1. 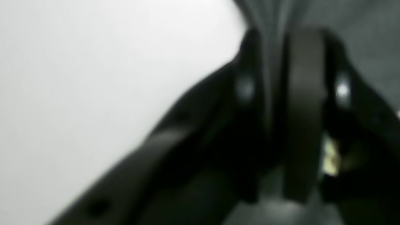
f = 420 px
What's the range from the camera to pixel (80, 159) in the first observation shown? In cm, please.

13.0 cm

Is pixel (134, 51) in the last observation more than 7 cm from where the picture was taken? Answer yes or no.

yes

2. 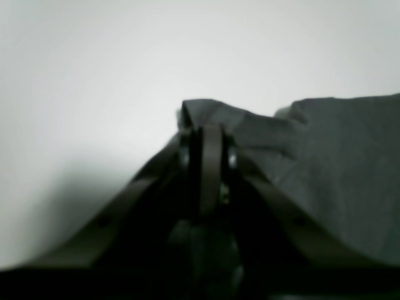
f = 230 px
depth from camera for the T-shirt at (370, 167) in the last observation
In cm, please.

15.6 cm

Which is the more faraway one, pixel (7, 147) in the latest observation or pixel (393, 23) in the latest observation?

pixel (393, 23) in the latest observation

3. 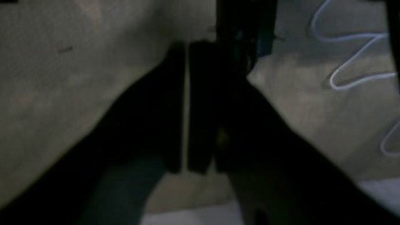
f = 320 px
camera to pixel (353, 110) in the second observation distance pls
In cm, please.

15.9 cm

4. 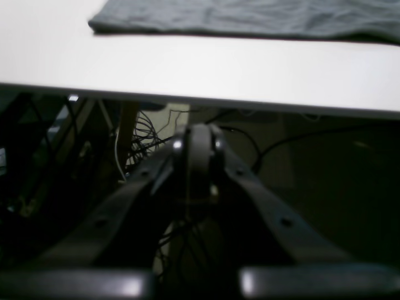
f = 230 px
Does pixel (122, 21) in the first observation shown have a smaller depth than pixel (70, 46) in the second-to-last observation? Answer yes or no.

yes

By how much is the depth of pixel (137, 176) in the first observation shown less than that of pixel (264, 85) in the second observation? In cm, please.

8.4 cm

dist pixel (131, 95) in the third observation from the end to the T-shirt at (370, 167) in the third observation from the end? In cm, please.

17.0 cm

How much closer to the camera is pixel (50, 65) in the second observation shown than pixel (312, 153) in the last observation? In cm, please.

85.3 cm

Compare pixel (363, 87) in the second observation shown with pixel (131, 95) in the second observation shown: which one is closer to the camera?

pixel (131, 95) in the second observation shown

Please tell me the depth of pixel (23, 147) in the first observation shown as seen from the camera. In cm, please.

13.0 cm

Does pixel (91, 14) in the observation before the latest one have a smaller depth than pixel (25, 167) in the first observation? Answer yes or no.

no

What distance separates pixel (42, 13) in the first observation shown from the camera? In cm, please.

12.2 cm

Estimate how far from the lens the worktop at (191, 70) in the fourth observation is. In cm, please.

17.5 cm

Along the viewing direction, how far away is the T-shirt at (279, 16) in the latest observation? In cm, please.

22.8 cm

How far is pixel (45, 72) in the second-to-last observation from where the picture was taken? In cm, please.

70.9 cm

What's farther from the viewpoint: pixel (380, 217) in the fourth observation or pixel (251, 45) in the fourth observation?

pixel (380, 217) in the fourth observation

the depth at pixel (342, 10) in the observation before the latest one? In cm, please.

76.4 cm

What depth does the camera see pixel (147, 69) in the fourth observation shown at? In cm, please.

17.6 cm

